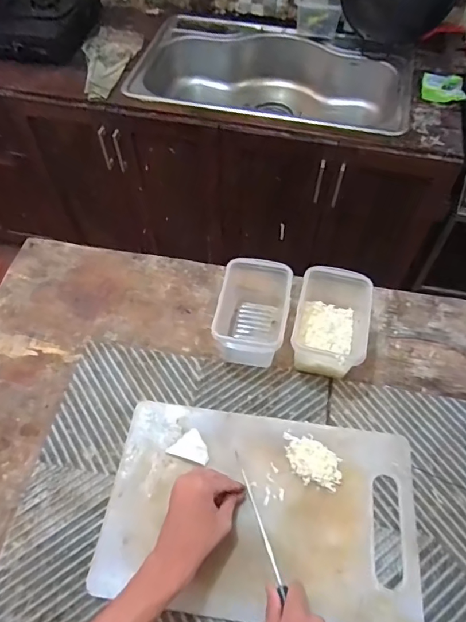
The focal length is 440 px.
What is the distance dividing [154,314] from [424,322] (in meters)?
0.460

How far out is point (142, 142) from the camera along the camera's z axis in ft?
4.519

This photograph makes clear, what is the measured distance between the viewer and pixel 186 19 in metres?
1.493

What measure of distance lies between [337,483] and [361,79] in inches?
54.24

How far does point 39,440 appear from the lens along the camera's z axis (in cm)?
64.6

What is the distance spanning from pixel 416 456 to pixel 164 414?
0.360 metres

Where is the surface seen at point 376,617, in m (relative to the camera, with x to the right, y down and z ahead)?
(0.167, 0.355, 0.512)

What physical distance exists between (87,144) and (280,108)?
0.670 metres

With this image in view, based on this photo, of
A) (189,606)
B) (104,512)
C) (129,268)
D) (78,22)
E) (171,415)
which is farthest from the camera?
(78,22)

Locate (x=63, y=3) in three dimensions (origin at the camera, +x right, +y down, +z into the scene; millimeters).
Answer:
(-549, -996, 1434)

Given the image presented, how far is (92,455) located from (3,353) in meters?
0.244

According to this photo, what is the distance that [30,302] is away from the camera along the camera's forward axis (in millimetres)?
783

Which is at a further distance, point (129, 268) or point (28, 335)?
point (129, 268)

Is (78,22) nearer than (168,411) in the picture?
No

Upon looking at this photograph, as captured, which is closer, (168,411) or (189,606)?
(189,606)

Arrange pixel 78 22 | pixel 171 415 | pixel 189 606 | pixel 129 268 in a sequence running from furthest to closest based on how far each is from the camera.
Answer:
pixel 78 22
pixel 129 268
pixel 171 415
pixel 189 606

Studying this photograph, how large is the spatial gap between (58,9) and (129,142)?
19.30 inches

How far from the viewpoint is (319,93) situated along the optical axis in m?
1.571

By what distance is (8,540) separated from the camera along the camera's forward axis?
56.8 centimetres

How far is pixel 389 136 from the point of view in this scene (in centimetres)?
118.5

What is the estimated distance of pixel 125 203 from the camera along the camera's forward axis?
162.1 centimetres

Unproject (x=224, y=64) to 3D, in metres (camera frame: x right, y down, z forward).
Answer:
(-0.031, -0.866, 1.557)

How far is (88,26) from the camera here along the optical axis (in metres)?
1.491
